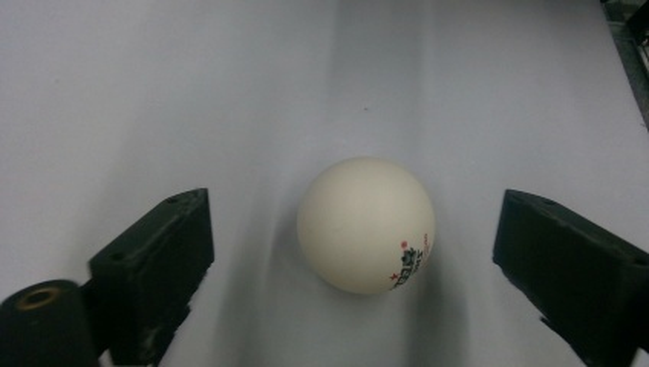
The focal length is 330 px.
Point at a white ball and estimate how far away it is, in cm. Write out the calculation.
Location: (366, 216)
Opposite edges: (297, 225), (433, 225)
Size in pixels = 433 − 297 = 136 px
True size ≈ 3.8 cm
Depth = focal length × true size / size in pixels = 330 × 3.8 / 136 = 9.2 cm
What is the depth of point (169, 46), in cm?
15.9
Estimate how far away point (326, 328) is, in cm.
11.0
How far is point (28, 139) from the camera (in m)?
0.14
